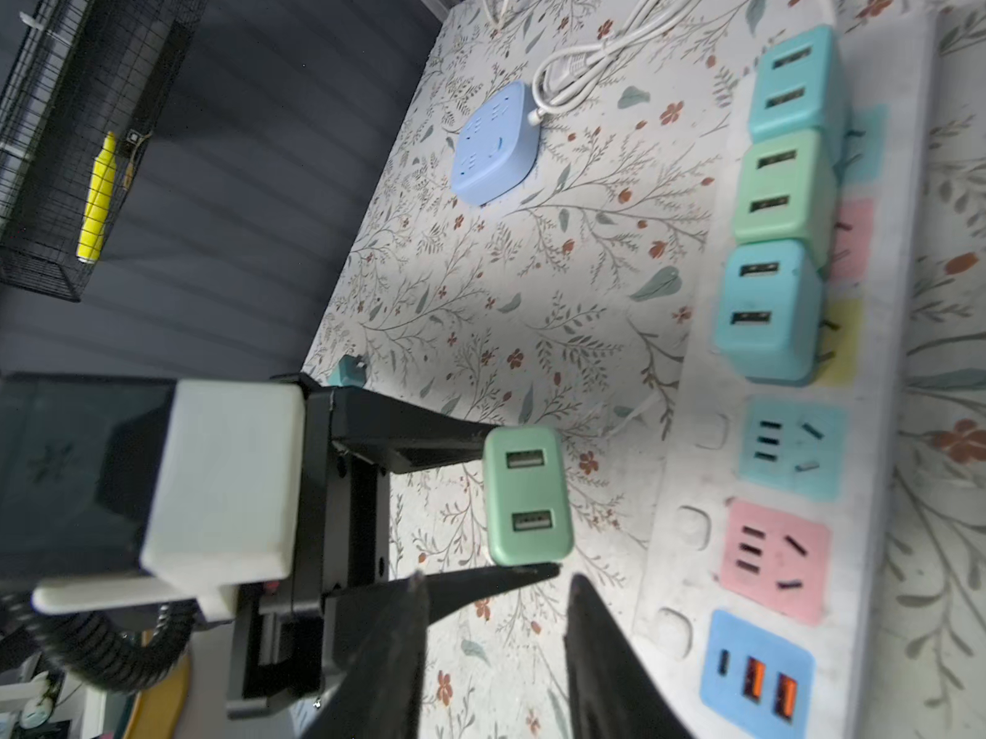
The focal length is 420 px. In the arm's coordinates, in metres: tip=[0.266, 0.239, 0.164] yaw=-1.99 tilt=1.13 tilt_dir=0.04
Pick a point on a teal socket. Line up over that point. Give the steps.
Teal socket: at (528, 512)
Where the gripper would land: (692, 591)
Error right in the image ~ -0.011 m
Error up in the image ~ 0.022 m
Image right, in the arm's axes = (cos(yaw), sin(yaw)) = (cos(-1.99), sin(-1.99)) = (-0.407, -0.913)
Image up, in the arm's axes = (-sin(yaw), cos(yaw)) = (0.913, -0.407)
Move = error right * image right + error up * image up = -0.011 * (-0.407, -0.913) + 0.022 * (0.913, -0.407) = (0.025, 0.001) m
New position = tip + move = (0.266, 0.239) + (0.025, 0.001) = (0.291, 0.240) m
Length of the move = sqrt(0.025**2 + 0.001**2) = 0.025 m
Lined up before the move (within 0.02 m)? 0.025 >= 0.02, so no
